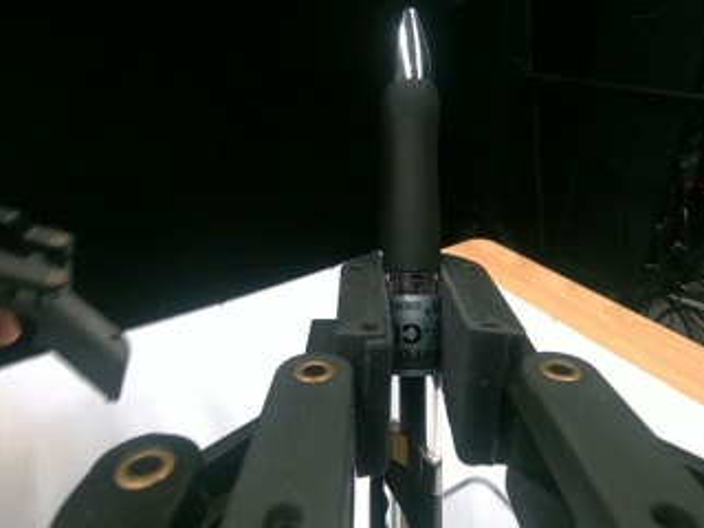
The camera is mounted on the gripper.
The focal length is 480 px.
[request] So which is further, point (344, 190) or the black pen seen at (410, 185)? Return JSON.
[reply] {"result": "point (344, 190)"}
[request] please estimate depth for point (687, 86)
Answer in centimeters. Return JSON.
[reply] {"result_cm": 121.4}
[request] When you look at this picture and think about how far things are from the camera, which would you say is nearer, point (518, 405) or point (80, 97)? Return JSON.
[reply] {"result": "point (518, 405)"}
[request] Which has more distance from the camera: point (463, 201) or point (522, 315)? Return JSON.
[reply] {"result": "point (463, 201)"}
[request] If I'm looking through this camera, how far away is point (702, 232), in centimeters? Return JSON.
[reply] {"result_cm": 176.8}
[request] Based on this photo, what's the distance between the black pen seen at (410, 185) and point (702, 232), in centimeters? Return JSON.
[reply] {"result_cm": 211.1}
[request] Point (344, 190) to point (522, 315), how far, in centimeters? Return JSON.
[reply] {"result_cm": 80.1}
